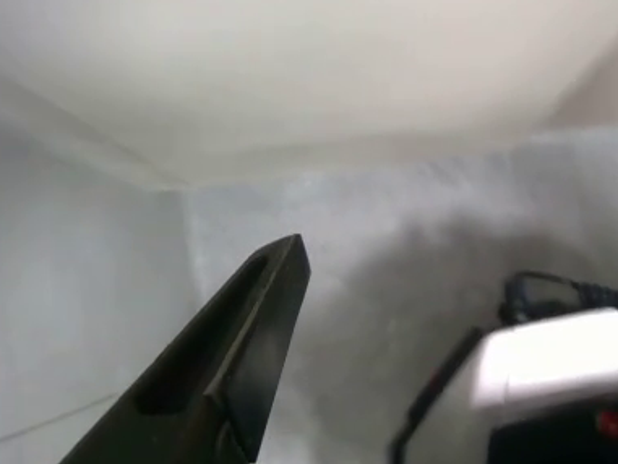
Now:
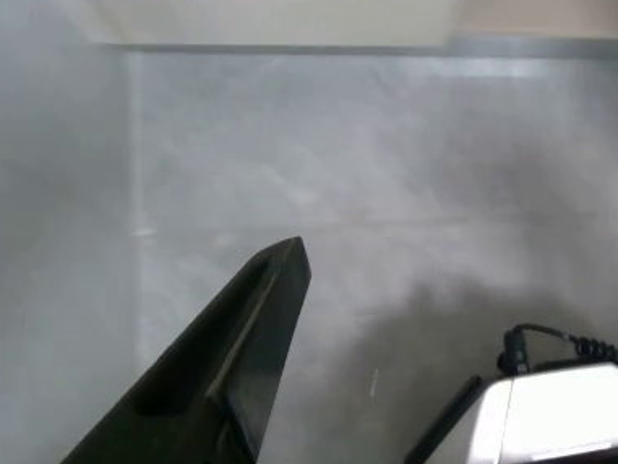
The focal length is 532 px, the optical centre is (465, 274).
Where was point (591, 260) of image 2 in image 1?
out of view
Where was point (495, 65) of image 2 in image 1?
[557, 139]
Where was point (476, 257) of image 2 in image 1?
hidden
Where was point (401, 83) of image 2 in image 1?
[459, 172]
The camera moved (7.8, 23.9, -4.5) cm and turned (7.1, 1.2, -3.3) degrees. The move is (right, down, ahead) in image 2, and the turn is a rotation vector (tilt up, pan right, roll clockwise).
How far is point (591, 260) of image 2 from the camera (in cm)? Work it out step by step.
Match in image 1: out of view, so can't triangulate
Estimated depth ≈ 83.6 cm
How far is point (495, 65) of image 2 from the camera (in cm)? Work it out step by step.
Match in image 1: (557, 139)
Lens distortion: small
Without the rotation = (557, 139) rotated by (-7.1, -1.2, 3.3) degrees = (549, 213)
Parallax in y = 213 − 65 = 148 px
Pixels from centre = 213 − 274 = -61 px
Depth = (focal length × move down − pixels from centre × move ahead) / parallax = (532 × 23.9 − (-61) × (-4.5)) / 148 = (12714.8 − 274.5) / 148 = 12440.3 / 148 = 84.1 cm
